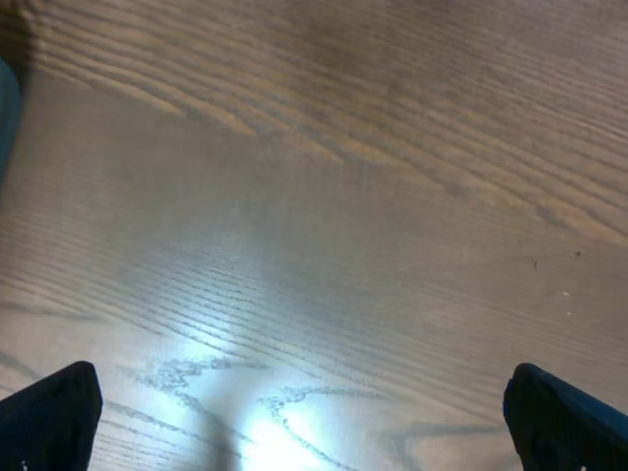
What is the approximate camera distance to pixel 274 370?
0.364 m

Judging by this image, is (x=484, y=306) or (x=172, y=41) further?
(x=484, y=306)

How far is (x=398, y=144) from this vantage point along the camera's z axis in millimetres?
354

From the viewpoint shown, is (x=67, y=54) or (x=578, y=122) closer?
(x=67, y=54)

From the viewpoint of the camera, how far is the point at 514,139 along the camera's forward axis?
0.358 meters

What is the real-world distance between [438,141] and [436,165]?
1.9 cm

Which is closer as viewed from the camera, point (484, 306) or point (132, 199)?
point (132, 199)

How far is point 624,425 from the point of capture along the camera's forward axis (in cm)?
6.6

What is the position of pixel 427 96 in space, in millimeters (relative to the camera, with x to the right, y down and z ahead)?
(92, -115, 351)

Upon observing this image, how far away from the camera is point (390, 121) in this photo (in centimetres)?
35.1

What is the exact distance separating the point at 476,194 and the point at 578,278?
0.117 m

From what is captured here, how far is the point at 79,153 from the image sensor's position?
0.340m

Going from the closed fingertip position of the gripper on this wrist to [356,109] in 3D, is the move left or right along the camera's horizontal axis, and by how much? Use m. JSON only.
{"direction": "right", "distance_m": 0.038}

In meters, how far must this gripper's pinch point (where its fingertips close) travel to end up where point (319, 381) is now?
0.287

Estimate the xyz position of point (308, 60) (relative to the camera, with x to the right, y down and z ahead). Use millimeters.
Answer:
(-5, -142, 344)

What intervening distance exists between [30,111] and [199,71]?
0.463ft

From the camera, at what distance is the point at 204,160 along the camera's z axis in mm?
346

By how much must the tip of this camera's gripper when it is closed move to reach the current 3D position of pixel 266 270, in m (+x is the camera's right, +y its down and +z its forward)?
(-0.037, -0.005, 0.261)

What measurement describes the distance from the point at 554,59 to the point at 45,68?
16.37 inches

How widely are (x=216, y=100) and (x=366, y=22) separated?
0.137 metres

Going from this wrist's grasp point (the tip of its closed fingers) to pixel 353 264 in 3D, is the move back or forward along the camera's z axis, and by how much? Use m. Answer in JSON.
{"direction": "forward", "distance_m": 0.265}

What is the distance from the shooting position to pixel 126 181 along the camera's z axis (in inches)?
13.53

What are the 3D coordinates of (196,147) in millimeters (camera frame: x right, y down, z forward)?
(-96, -72, 345)

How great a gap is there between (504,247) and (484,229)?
24 millimetres

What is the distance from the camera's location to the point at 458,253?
0.364 metres
